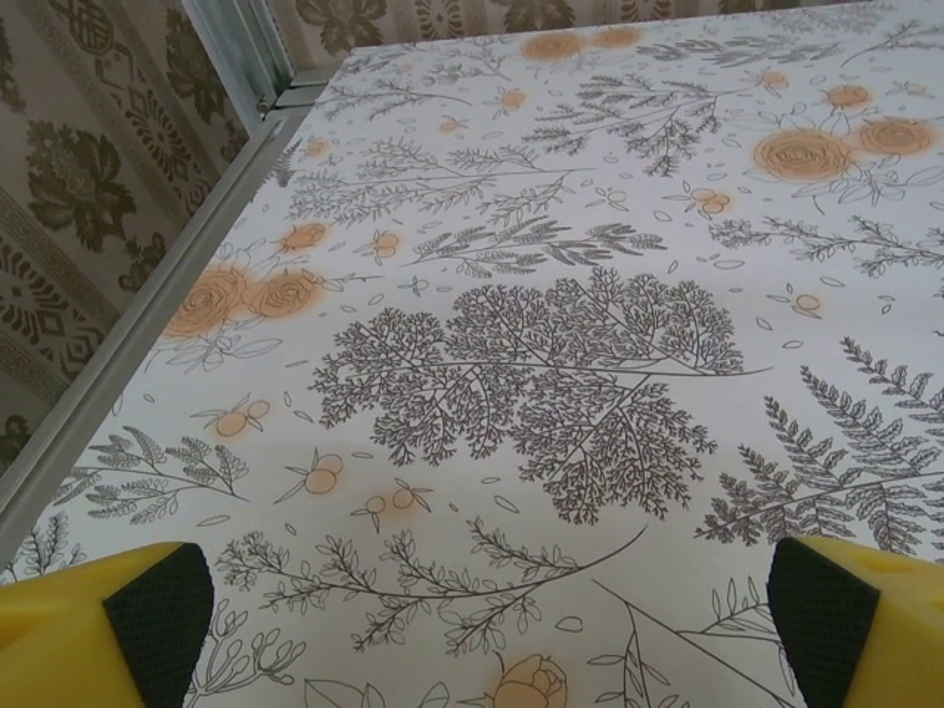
Question: How far does the TCP still need to travel forward to reach the level of the sheet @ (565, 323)? In millimetres, please. Leave out the unit.
Answer: 134

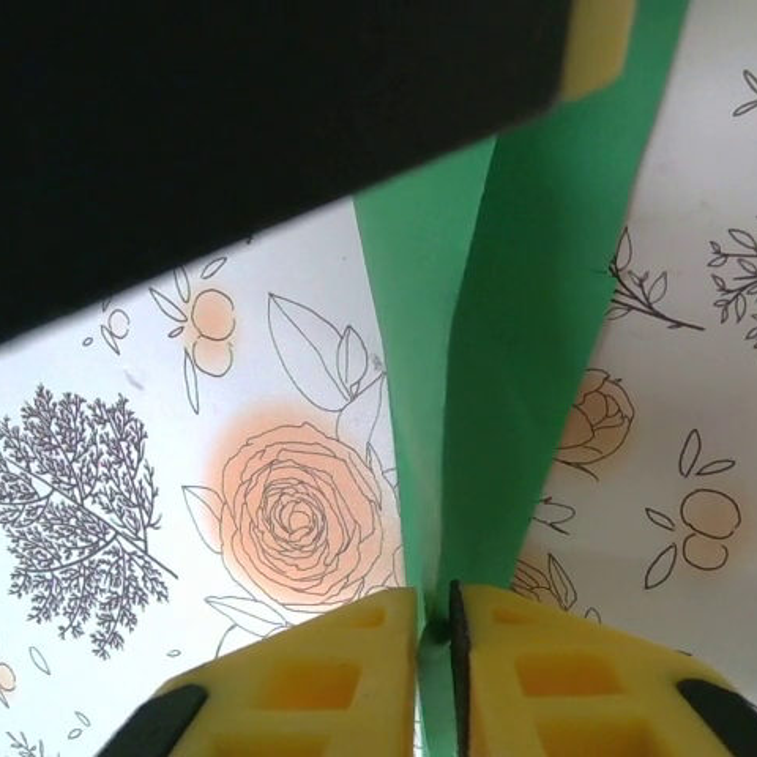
Question: How far does the TCP still need to travel forward to reach the level of the green paper sheet @ (491, 243)? In millimetres, please. Leave out the unit.
Answer: 32

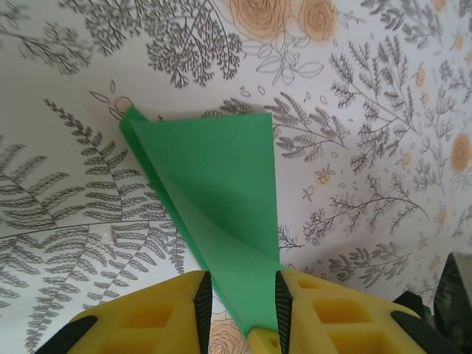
Question: How far does the TCP still need to travel forward to reach the level of the green sheet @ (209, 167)? In millimetres, please. Leave out the unit.
Answer: 60

